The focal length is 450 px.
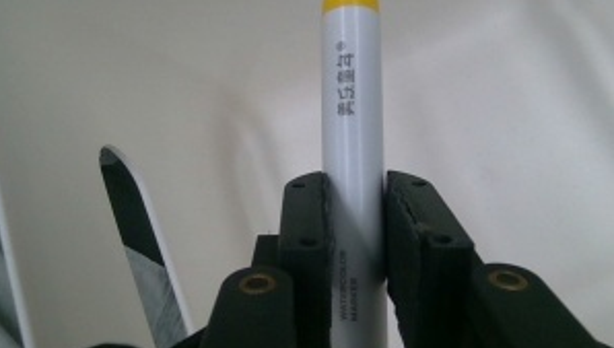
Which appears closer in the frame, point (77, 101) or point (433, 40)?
point (77, 101)

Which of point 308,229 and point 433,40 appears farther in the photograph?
point 433,40

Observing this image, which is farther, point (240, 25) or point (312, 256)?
point (240, 25)

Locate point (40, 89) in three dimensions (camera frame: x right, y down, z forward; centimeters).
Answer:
(-6.9, -2.2, 11.7)

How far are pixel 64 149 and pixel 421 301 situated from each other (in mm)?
95

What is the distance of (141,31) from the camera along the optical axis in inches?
6.14

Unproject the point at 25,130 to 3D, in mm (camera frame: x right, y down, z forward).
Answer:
(-65, -10, 104)

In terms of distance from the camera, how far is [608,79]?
0.212m

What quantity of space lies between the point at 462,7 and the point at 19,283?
0.221 meters

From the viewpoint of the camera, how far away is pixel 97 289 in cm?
10.1

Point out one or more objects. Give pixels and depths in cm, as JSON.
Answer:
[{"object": "yellow-capped marker", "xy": [351, 136], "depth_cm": 9.6}]

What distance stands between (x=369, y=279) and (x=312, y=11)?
5.38 inches

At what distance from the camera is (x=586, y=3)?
0.740ft

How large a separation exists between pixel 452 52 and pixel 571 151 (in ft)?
0.250

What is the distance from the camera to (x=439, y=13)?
0.733 feet

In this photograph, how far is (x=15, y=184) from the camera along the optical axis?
93 mm

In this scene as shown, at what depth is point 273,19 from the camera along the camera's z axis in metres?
0.187

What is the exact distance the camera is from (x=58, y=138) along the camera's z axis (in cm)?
11.5
